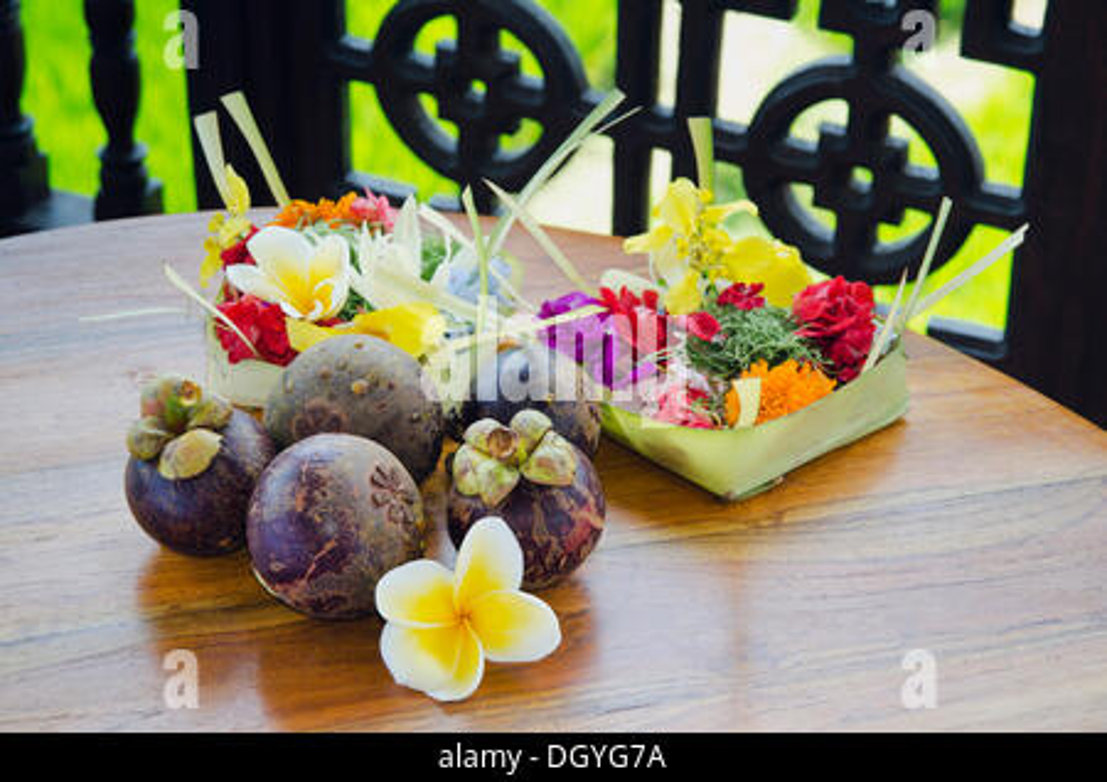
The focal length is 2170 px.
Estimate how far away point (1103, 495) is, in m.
0.930
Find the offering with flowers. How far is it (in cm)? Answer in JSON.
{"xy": [739, 345], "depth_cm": 94.0}
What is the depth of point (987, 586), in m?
0.868
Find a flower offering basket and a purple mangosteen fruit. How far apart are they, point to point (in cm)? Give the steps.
Flower offering basket: pixel (771, 438), depth ≈ 91.9 cm
Purple mangosteen fruit: pixel (333, 525), depth ≈ 81.2 cm
Gap in the image plane ≈ 17.7 cm
Depth gap = 91.9 − 81.2 = 10.7 cm
Total distance = √(gap in the image plane² + depth gap²) = √(17.7² + 10.7²) = 20.7 cm
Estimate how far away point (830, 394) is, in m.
0.941
